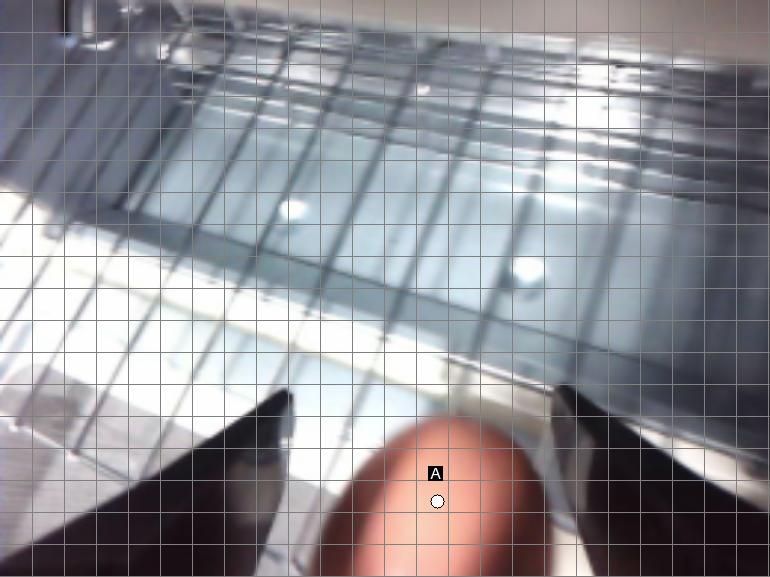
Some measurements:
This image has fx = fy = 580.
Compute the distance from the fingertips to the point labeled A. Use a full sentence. Right now, the point labeled A is 0.9 inches from the gripper tips.
